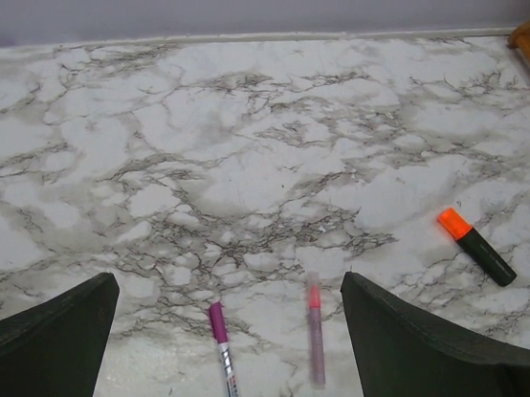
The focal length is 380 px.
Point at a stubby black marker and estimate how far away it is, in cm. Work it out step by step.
Pixel: (468, 238)
Endpoints: (444, 212), (509, 282)
Apparent span = sqrt((509 - 444)**2 + (282 - 212)**2) = 96 px
Actual span ~ 10.6 cm
Distance = focal length * actual span / apparent span = 380 * 10.6 / 96 = 42.0 cm
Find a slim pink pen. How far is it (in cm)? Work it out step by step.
Pixel: (313, 277)
Endpoints: (313, 272), (319, 384)
Apparent span = sqrt((319 - 313)**2 + (384 - 272)**2) = 112 px
Actual span ~ 11.8 cm
Distance = focal length * actual span / apparent span = 380 * 11.8 / 112 = 40.0 cm
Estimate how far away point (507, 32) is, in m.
0.597
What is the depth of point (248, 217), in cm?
44.4
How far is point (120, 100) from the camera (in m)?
0.492
